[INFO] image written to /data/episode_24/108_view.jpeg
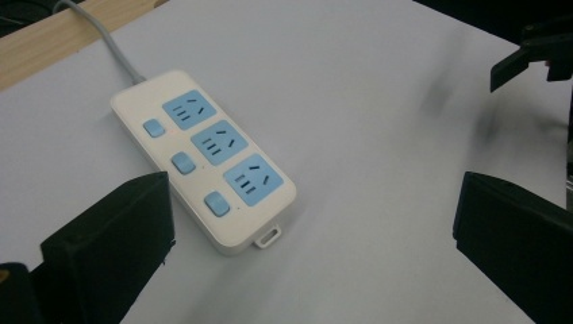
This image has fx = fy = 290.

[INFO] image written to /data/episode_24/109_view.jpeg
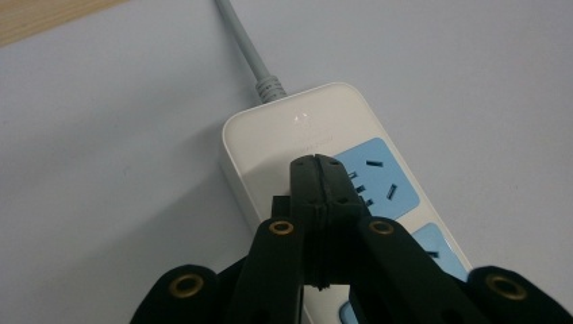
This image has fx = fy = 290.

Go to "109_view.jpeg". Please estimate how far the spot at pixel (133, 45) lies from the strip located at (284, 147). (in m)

Roughly 0.101 metres.

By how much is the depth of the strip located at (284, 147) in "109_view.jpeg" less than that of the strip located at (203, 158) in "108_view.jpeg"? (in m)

0.105 metres.

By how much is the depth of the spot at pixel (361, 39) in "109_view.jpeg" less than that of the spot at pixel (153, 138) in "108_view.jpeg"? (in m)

0.034 metres.

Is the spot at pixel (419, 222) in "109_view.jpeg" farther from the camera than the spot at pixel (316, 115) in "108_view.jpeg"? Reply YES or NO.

NO.

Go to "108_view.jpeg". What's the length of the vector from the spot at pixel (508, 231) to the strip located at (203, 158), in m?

Roughly 0.194 metres.

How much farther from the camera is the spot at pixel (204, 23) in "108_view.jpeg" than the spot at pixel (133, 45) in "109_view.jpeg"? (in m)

0.200 metres.

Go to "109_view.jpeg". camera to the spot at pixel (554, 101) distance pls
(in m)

Roughly 0.217 metres.

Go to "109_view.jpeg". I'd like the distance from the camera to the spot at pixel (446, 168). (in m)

Roughly 0.171 metres.

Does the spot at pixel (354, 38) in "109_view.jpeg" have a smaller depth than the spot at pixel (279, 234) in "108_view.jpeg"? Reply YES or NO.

YES.

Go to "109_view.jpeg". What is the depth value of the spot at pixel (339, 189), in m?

Roughly 0.083 metres.

